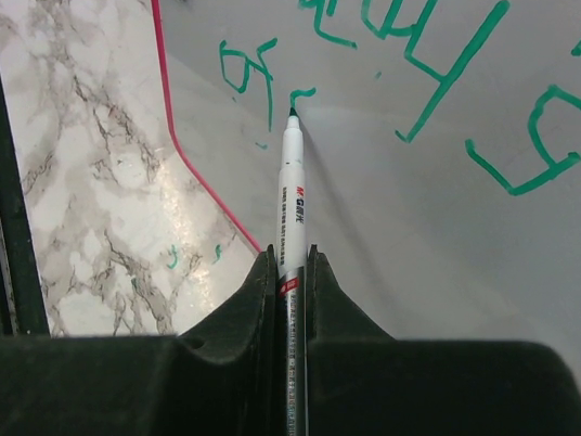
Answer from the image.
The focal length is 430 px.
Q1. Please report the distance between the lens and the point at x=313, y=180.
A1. Maybe 199 mm.

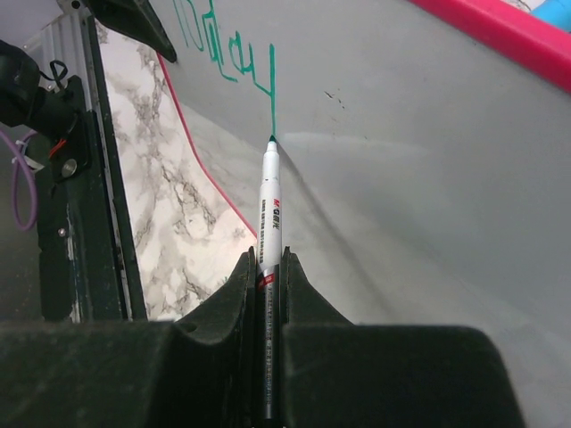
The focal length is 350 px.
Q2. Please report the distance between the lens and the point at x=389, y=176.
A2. Maybe 127 mm.

